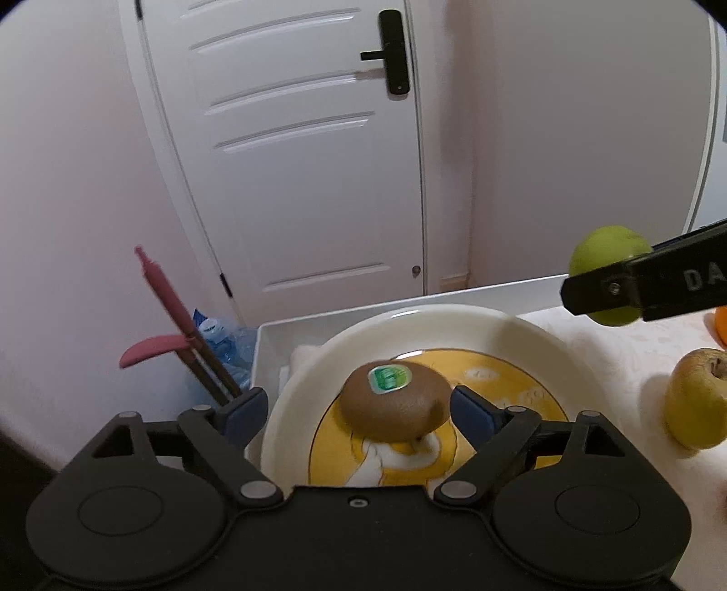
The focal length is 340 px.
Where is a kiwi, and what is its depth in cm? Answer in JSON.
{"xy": [394, 402], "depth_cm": 17.2}
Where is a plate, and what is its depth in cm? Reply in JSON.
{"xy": [536, 336], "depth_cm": 20.2}
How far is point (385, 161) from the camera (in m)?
0.991
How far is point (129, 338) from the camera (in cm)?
67.1
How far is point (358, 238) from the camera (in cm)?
117.5
